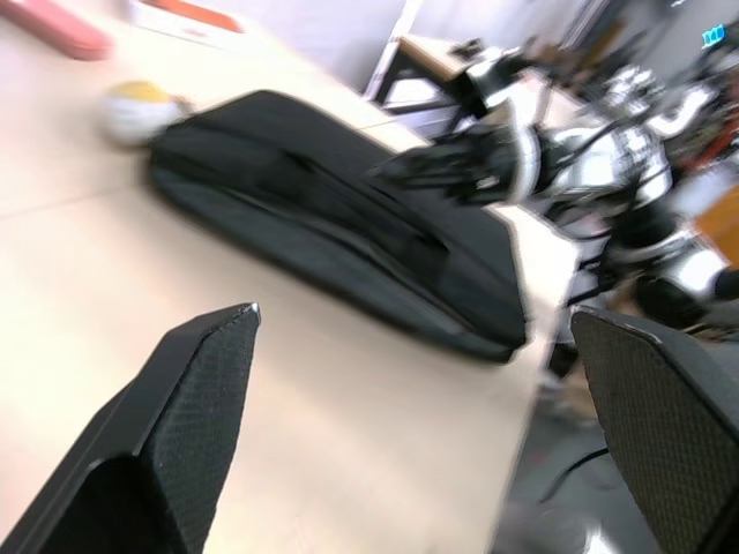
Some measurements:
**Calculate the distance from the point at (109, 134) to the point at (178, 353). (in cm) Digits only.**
43.9

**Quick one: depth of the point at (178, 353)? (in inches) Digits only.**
2.8

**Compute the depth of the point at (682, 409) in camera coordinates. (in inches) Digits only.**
2.6

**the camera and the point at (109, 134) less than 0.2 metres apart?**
nope

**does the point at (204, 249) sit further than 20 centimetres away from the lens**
yep

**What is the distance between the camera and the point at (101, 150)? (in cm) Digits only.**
40.4

